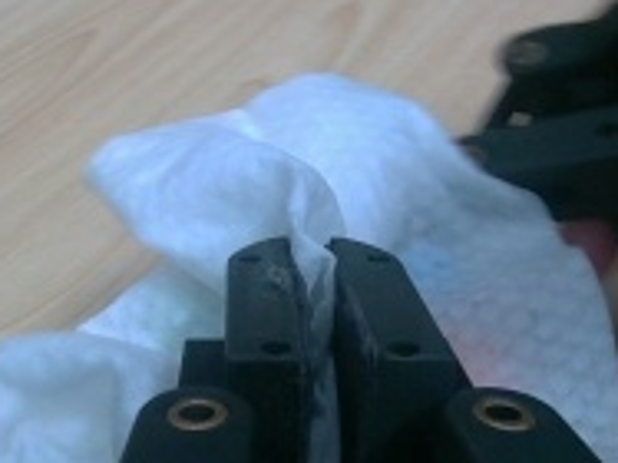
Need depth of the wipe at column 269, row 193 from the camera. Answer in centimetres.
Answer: The camera is 10.4 cm from the wipe at column 269, row 193.
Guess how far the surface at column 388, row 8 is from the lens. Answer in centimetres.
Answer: Close to 25.7 cm.
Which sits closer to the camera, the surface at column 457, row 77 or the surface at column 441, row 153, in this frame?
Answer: The surface at column 441, row 153 is closer to the camera.
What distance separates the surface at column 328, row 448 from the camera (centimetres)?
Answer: Estimated at 9.2 cm.
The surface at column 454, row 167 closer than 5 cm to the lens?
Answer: no
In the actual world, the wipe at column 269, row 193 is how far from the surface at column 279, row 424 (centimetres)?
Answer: Somewhere around 3.9 cm.
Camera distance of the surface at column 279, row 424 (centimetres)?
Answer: I'd say 7.5 cm.
